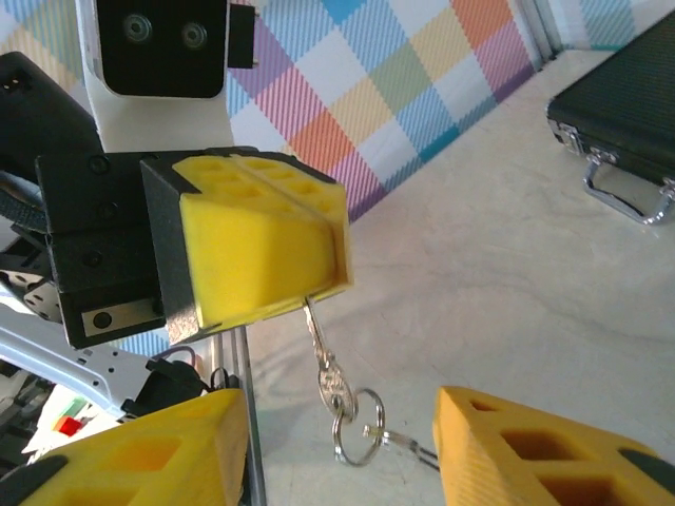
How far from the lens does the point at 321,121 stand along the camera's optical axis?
70.6 centimetres

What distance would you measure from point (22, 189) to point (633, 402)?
1.319ft

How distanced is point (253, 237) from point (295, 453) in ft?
1.400

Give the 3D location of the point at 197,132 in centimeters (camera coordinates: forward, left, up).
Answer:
(16.6, 5.4, 4.9)

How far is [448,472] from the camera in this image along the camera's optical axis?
0.276 ft

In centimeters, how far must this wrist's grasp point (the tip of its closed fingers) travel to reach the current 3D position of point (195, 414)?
3.1

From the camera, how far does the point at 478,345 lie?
410 mm

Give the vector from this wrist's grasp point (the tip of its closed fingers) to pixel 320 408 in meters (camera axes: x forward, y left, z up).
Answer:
(0.389, 0.016, -0.144)

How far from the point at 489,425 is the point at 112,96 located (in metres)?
0.157

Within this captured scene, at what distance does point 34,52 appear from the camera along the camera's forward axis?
55.7cm

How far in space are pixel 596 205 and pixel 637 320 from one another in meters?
0.150

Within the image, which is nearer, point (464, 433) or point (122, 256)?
point (464, 433)

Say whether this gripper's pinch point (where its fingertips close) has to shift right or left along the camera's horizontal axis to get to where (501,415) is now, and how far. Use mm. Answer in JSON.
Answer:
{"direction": "right", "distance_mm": 29}

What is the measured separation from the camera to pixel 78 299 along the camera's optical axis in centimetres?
14.3

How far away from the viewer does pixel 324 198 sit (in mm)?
116

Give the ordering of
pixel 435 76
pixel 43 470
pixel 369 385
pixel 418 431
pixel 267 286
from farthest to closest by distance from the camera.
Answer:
pixel 435 76, pixel 369 385, pixel 418 431, pixel 267 286, pixel 43 470

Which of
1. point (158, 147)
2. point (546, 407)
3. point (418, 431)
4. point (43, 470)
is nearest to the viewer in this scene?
point (43, 470)

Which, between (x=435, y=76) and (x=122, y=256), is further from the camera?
(x=435, y=76)

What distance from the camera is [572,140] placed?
1.547 ft

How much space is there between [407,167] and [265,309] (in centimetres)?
72.5

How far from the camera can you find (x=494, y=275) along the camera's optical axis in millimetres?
455

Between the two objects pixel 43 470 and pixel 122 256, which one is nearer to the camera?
pixel 43 470

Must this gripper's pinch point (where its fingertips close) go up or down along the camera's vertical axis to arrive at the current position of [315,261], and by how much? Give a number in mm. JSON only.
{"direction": "up", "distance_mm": 33}

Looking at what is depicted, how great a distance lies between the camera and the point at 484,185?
0.571 m

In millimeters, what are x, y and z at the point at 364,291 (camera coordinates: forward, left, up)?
(579, -44, -52)

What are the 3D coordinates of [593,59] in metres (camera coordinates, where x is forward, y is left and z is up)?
(0.612, -0.389, 0.291)

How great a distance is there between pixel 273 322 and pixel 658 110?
0.547 m
